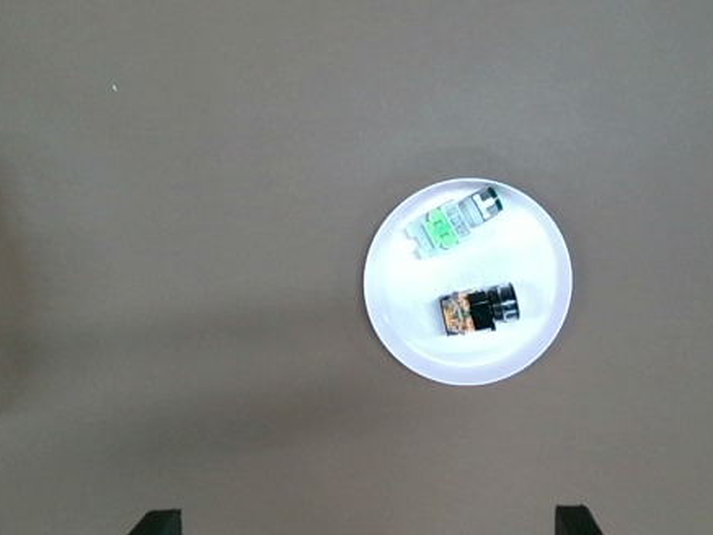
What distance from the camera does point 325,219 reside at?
57.1 centimetres

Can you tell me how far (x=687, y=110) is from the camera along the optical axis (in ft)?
1.772

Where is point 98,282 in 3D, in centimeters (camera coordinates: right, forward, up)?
(-23.2, 59.0, -1.4)

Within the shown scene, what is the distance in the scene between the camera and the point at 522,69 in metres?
0.547

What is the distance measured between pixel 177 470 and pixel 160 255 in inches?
7.99

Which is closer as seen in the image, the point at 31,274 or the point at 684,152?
the point at 684,152

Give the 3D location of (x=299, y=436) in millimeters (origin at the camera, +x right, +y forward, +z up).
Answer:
(-53, 591, -158)

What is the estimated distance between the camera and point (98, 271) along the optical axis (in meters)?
0.589

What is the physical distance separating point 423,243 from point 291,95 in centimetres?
17.4

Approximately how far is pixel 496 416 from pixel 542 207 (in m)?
0.197

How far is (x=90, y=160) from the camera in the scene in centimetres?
58.1

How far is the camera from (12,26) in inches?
22.61

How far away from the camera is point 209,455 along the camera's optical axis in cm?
59.9

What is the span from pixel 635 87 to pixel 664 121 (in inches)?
1.59

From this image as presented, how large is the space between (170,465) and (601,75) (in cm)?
53.0

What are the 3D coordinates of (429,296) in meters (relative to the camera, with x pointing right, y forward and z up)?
(0.067, 0.569, -0.026)

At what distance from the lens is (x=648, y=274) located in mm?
556

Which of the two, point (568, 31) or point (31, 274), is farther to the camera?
point (31, 274)

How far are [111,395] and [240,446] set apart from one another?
127 millimetres

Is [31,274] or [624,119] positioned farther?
[31,274]

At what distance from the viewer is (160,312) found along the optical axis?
23.18 inches
